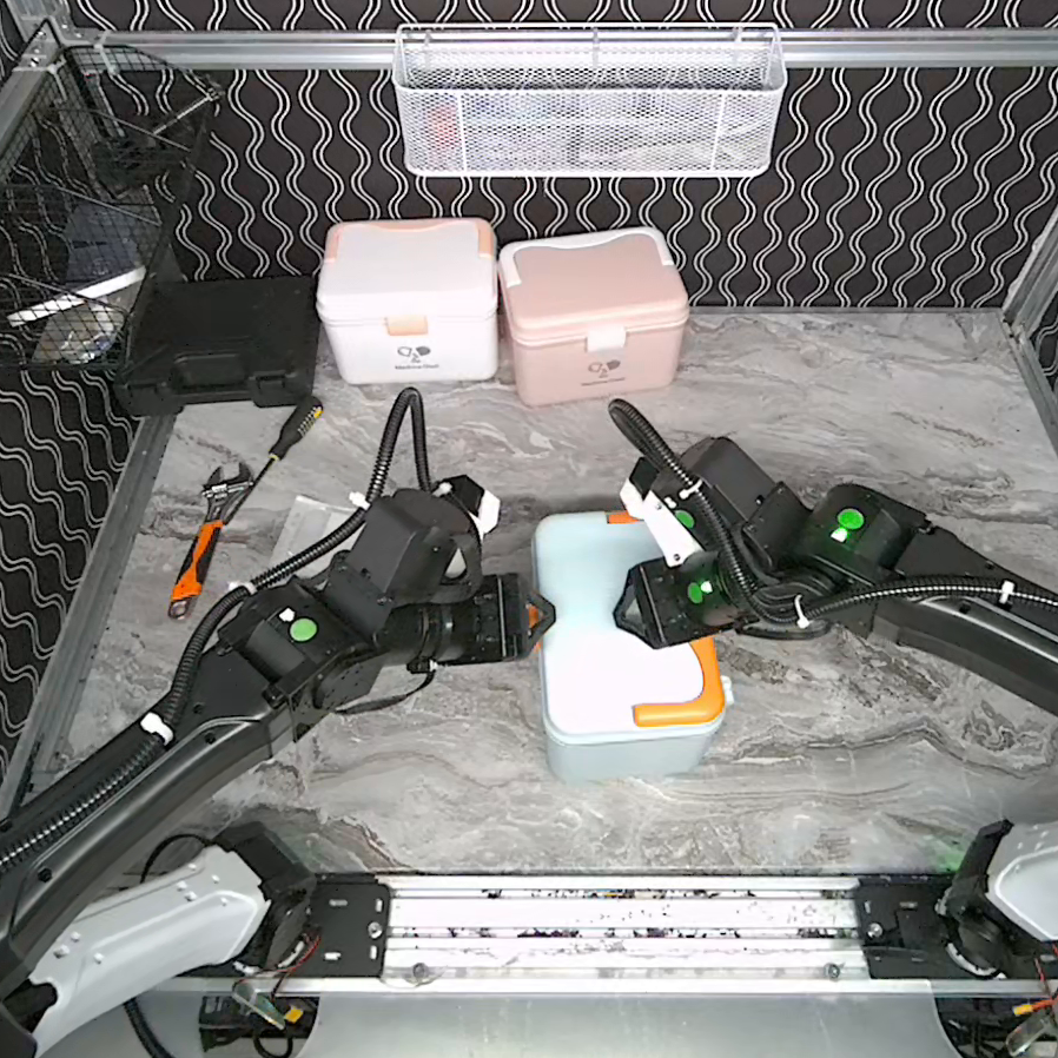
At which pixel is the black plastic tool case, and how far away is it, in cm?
(202, 343), 113.2 cm
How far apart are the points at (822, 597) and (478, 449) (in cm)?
62.5
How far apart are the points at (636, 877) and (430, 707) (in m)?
0.251
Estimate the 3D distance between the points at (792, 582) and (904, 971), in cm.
44.5
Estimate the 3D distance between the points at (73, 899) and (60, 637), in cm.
56.5
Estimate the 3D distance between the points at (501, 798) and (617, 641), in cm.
20.8
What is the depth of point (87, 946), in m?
0.511
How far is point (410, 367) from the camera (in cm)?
111.8
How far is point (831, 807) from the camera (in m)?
0.832
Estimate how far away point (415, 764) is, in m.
0.855
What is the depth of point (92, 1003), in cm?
51.2
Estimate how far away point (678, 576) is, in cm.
67.1
